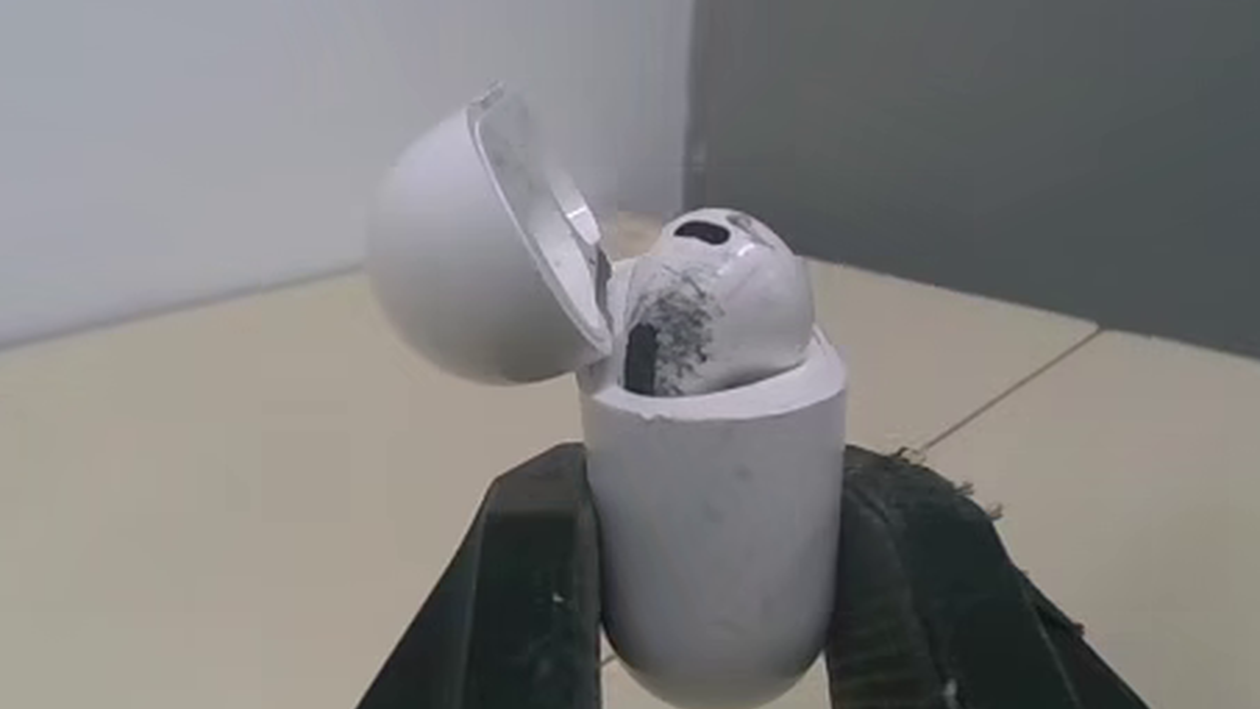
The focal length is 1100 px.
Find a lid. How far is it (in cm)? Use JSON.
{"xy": [485, 262], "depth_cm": 7.5}
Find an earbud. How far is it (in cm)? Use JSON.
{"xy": [719, 307], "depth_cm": 7.7}
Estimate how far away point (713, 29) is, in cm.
87.9
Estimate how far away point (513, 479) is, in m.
0.086
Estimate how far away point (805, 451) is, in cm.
7.7
